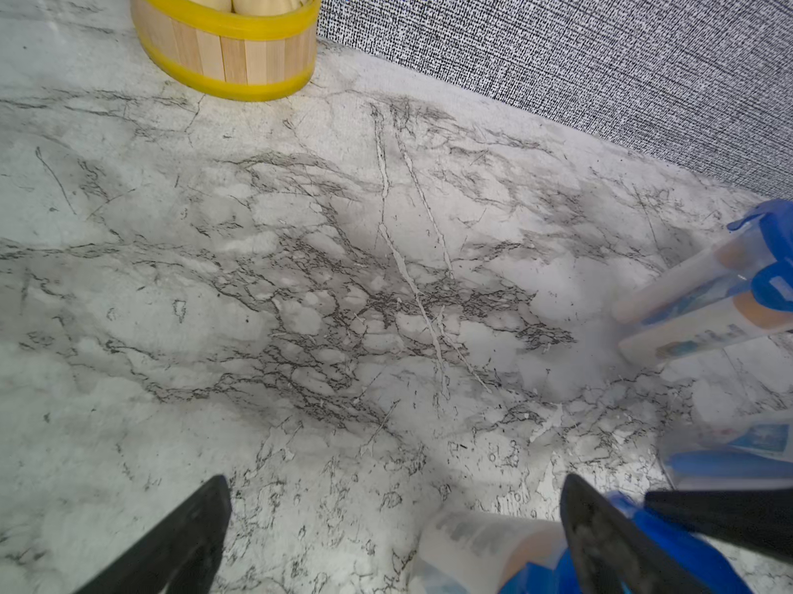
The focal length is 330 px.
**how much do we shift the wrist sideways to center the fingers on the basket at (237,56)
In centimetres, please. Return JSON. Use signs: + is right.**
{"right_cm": -12.5}

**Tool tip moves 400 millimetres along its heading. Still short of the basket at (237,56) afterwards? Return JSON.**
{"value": false}

